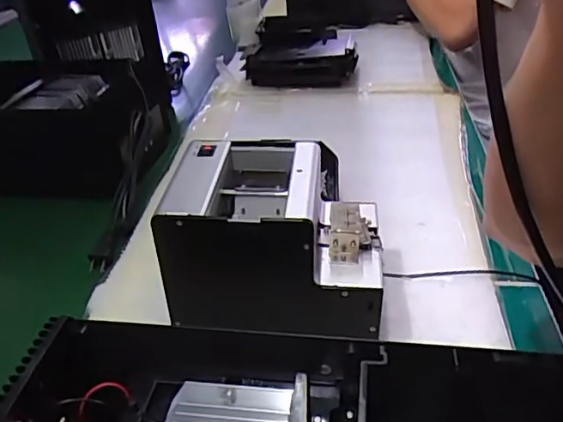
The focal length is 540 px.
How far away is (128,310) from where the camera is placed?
550 millimetres

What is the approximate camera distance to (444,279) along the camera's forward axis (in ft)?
1.77

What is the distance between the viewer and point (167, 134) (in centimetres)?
83.7

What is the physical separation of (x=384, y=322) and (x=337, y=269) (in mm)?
86

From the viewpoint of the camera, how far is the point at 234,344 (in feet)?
1.06

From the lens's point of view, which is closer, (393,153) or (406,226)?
(406,226)

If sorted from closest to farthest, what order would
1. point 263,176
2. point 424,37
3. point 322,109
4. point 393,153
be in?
point 263,176 < point 393,153 < point 322,109 < point 424,37

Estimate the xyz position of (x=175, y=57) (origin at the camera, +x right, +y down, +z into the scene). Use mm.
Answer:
(-236, -343, 1213)

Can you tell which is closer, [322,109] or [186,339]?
[186,339]

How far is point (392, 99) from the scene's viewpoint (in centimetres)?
89.2

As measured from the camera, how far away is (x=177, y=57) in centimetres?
123.3

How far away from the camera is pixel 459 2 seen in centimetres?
95.0

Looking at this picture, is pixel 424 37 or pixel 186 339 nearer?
pixel 186 339

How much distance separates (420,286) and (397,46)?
687 millimetres

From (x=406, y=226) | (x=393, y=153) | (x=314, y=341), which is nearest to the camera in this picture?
(x=314, y=341)

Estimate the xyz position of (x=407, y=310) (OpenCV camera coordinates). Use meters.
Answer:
(0.118, 0.093, 0.510)

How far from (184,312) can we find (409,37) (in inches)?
35.42

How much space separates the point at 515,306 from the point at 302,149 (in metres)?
0.26

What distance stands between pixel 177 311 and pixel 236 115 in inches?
20.09

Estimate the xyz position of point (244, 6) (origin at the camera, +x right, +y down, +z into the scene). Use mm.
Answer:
(-76, -419, 1115)

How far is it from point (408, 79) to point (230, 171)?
0.54 meters

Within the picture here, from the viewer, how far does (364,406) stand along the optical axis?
0.27 m

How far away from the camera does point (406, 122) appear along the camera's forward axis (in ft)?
2.81
